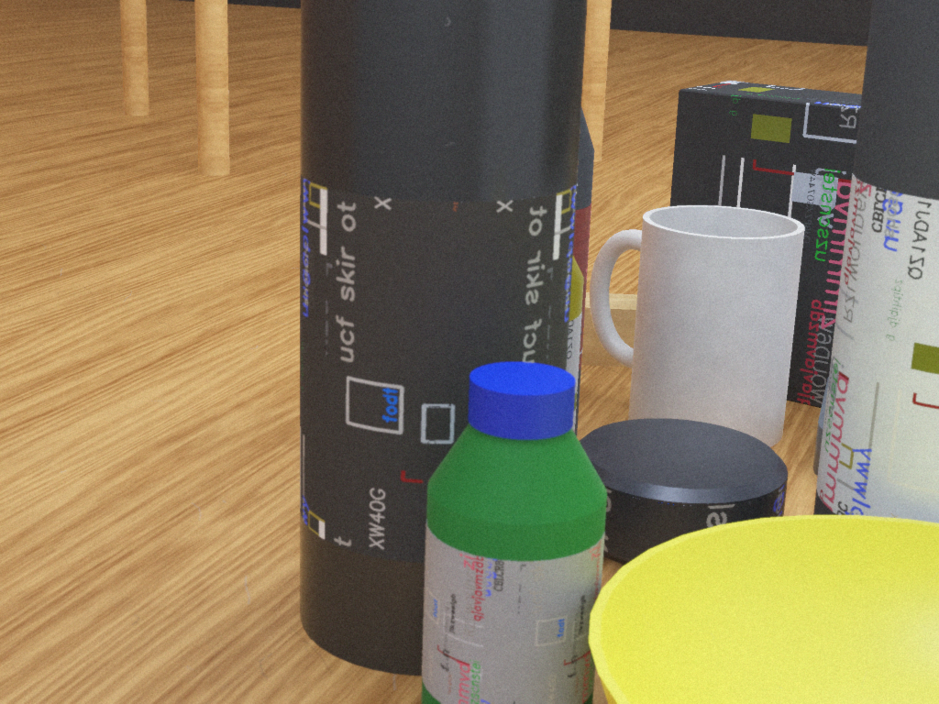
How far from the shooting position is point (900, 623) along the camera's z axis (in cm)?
45.7

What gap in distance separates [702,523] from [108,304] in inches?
18.31

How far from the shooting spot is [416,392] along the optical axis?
43.4 cm

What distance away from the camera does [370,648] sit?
463mm

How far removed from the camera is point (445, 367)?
0.431 metres

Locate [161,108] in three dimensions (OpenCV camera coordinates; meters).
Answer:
(-0.361, -0.286, 1.686)

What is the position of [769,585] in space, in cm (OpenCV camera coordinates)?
(9.6, 7.4, 45.7)

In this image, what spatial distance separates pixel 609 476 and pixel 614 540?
0.024m

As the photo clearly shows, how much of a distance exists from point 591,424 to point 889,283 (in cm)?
25.0

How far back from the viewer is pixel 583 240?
2.048ft

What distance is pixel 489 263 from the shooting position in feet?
1.394

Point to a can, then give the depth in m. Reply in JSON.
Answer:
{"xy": [679, 480], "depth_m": 0.537}

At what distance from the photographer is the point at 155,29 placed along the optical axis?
105.91 inches

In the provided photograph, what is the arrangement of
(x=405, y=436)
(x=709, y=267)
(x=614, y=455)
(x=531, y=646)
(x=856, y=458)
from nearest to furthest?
1. (x=531, y=646)
2. (x=405, y=436)
3. (x=856, y=458)
4. (x=614, y=455)
5. (x=709, y=267)

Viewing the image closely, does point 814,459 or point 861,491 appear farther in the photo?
point 814,459

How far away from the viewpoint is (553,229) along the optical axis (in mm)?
438

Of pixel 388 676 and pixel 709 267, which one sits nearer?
pixel 388 676

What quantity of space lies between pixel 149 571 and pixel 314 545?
89 millimetres
